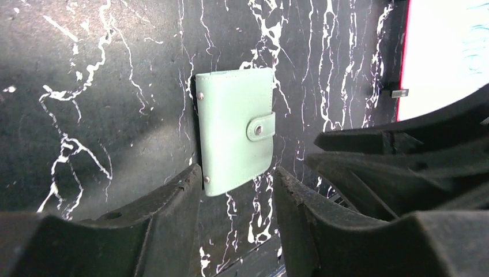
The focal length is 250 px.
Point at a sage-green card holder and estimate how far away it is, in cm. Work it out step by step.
Location: (236, 115)
Endpoints: (233, 70), (242, 184)
Apparent size = √((242 − 233)² + (184 − 70)²) = 114 px
True size ≈ 10.4 cm
Distance from the camera = focal length × true size ÷ apparent size = 250 × 10.4 ÷ 114 = 22.8 cm
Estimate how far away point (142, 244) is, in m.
0.060
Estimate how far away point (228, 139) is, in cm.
21.2
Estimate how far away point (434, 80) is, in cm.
41.7
